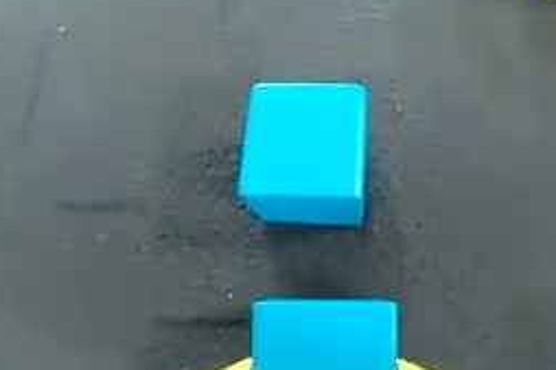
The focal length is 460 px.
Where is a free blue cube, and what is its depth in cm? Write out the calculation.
Pixel: (307, 154)
Edges: (241, 155), (366, 155)
Size in the image = 366 - 241 = 125 px
Physical size ~ 3.1 cm
Depth = focal length * physical size / size in the image = 460 * 3.1 / 125 = 11.4 cm
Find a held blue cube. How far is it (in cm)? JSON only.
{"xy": [320, 366], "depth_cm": 9.2}
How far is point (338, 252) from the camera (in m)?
0.134
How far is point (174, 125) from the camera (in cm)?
15.2
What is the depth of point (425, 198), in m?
0.137
